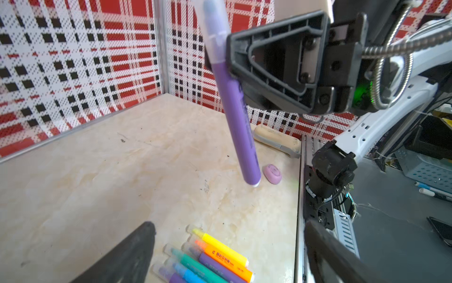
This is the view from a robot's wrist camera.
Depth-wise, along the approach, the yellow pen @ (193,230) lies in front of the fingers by 15.3 centimetres.
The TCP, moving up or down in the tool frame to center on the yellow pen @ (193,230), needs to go 21.8 centimetres down.
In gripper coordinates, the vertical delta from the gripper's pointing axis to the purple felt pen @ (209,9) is 10.6 centimetres up.
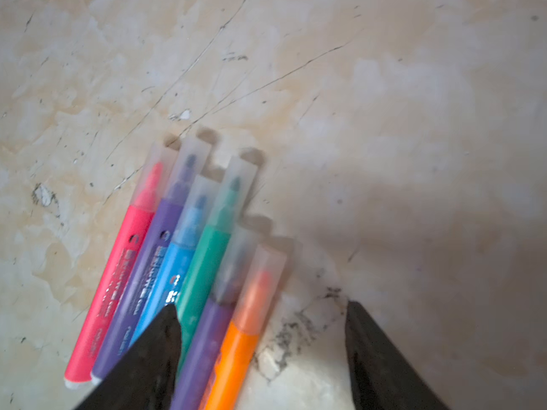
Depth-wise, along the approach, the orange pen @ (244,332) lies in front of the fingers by 2.3 centimetres.
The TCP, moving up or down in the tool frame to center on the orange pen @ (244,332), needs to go 3.8 centimetres down.
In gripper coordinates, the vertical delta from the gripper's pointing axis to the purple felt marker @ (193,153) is 2.1 centimetres up.
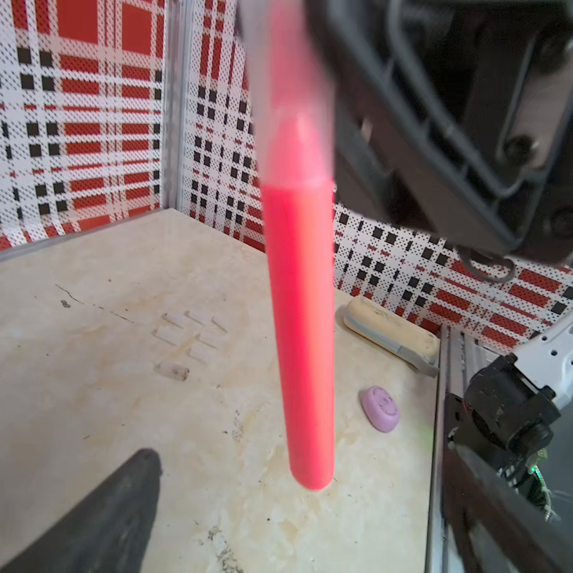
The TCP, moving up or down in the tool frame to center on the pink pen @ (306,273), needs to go 5.9 centimetres up.
